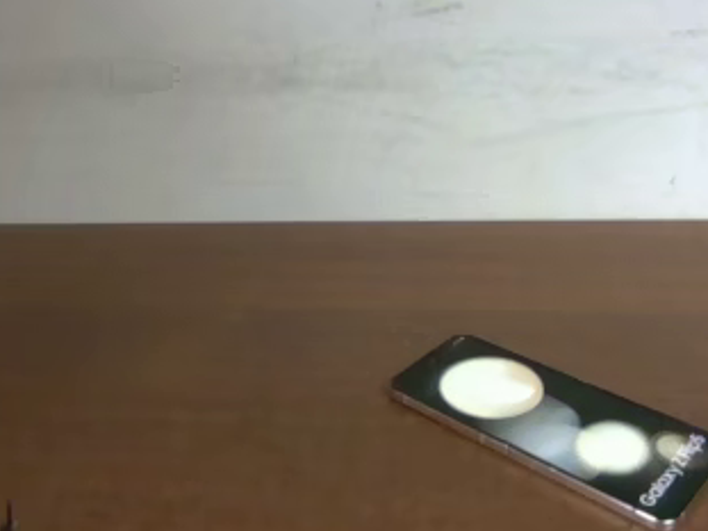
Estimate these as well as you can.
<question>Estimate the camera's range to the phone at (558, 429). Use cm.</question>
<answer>approximately 37.8 centimetres</answer>
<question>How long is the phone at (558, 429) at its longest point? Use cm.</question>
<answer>approximately 16.9 centimetres</answer>
